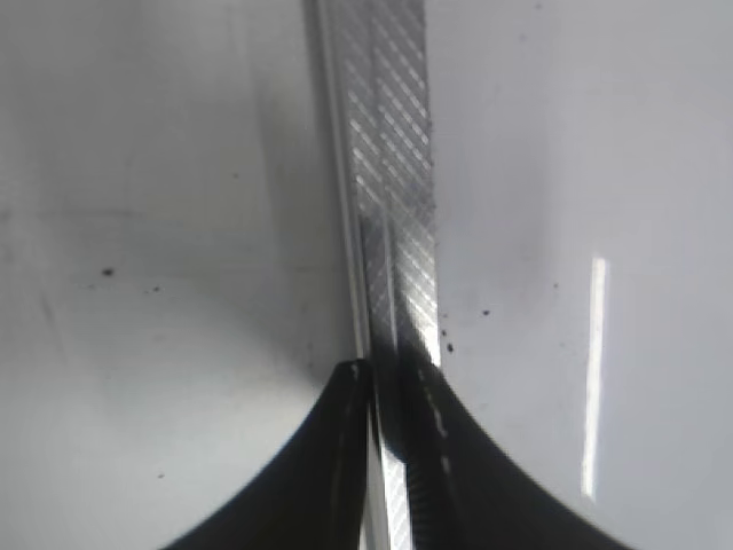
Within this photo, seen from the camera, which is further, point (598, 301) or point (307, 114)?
point (598, 301)

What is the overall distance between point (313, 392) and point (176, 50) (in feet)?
0.239

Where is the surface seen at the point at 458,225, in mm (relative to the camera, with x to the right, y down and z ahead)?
(19, -6, 116)

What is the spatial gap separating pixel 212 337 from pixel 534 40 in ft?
0.279

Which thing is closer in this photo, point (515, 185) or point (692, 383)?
point (515, 185)

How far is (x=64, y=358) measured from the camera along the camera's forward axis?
0.353ft

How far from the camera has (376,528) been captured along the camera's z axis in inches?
5.31

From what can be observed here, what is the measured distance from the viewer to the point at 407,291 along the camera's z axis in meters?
0.110

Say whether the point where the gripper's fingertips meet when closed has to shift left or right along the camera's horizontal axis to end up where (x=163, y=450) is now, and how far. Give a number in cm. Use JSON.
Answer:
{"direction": "left", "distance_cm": 4.6}

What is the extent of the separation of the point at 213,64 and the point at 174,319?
0.161ft

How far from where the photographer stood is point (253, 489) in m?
0.074

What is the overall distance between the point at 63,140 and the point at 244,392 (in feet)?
0.195

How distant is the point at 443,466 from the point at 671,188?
8.6 cm

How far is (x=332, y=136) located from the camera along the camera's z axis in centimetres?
10.2

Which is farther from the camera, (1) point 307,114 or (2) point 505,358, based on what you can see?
(2) point 505,358

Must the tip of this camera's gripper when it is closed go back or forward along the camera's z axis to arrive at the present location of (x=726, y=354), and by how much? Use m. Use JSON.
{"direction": "forward", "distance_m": 0.028}

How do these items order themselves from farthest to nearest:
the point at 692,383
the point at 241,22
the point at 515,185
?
the point at 692,383
the point at 515,185
the point at 241,22

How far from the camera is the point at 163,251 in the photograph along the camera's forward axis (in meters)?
0.105

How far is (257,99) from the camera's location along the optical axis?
0.097m

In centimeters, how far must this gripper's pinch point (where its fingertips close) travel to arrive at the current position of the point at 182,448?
4.3

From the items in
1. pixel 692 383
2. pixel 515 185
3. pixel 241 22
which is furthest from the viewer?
pixel 692 383

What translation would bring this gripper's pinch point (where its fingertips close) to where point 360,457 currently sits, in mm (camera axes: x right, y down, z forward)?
(-4, 0, -21)

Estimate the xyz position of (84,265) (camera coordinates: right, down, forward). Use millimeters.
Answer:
(-52, 2, 104)

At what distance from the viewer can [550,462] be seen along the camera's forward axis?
5.58 inches

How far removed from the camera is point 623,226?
4.97 inches

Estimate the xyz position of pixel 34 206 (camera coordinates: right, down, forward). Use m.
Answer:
(-0.057, -0.009, 0.098)

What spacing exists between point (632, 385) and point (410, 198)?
79 mm
